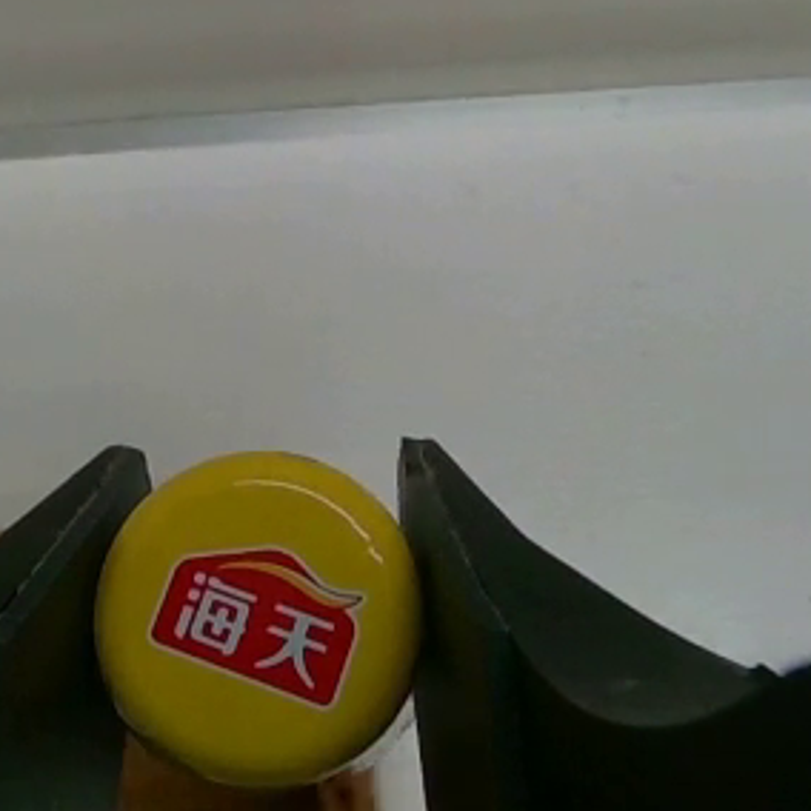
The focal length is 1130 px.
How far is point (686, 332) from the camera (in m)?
0.449
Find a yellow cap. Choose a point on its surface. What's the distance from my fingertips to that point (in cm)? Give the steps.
Where the fingertips would meet: pixel (272, 469), depth ≈ 14.9 cm
Yellow cap: pixel (258, 598), depth ≈ 10.5 cm
Ahead = object depth − fingertip depth = 10.5 − 14.9 = -4.4 cm
Right of the fingertips ≈ 0.0 cm
Down from the fingertips ≈ 0.6 cm
Total distance = √(ahead² + right² + down²) = √((-4.4)² + 0.0² + 0.6²) = 4.4 cm
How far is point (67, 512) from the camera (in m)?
0.116
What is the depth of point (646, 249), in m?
0.469
